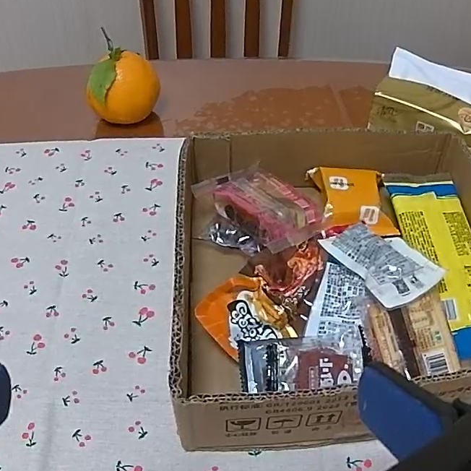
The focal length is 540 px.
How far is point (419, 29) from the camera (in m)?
1.26
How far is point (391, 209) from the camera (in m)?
0.45
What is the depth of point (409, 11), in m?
1.23
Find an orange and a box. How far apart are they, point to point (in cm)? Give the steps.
Orange: pixel (124, 81), depth ≈ 54.3 cm
Box: pixel (217, 417), depth ≈ 29.0 cm
Offset across the image ≈ 27.6 cm
Depth offset = 54.3 − 29.0 = 25.3 cm
Straight-line distance = √(offset across the image² + depth offset²) = √(27.6² + 25.3²) = 37.4 cm
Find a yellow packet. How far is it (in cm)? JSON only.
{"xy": [349, 192], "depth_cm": 43.5}
